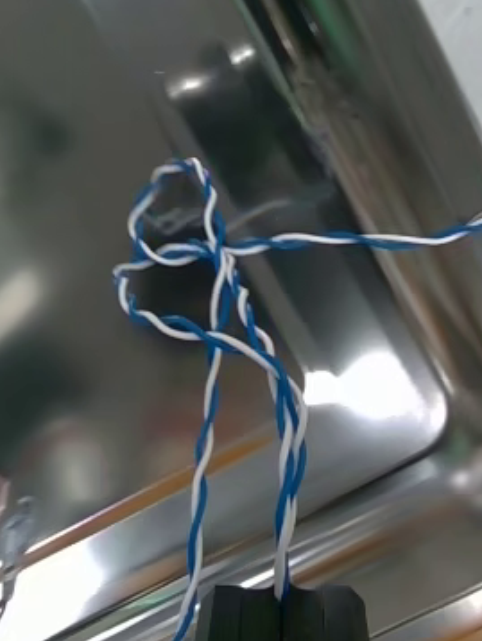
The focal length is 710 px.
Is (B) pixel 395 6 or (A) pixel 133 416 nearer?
(B) pixel 395 6

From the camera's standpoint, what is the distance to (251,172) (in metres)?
0.164

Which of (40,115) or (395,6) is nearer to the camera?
(395,6)

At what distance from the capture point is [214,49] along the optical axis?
155 millimetres

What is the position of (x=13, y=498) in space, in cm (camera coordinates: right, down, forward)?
(-5.9, 4.6, 19.3)

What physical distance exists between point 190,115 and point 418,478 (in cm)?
10.9

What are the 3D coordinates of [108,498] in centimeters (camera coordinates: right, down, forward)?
(-3.5, 4.6, 19.2)

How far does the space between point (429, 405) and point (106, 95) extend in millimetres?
110

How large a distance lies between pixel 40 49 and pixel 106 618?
0.494 feet

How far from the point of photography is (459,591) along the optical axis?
0.539 ft

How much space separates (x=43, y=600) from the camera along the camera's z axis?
0.665 ft

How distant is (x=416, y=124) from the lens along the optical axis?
130 millimetres

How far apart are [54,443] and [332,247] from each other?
0.286ft

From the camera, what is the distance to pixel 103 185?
0.166 metres

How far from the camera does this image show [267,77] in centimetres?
15.7

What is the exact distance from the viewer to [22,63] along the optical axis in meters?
0.159

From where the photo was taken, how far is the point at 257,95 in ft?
0.519

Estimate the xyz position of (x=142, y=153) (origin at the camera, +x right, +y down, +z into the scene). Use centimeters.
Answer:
(-2.3, -3.9, 16.4)

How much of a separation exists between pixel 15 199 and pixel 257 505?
0.099 metres

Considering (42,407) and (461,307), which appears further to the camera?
(42,407)

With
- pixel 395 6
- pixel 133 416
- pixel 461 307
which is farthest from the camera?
pixel 133 416

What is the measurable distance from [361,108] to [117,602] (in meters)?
0.147

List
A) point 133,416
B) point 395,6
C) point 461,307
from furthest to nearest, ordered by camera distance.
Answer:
point 133,416
point 461,307
point 395,6
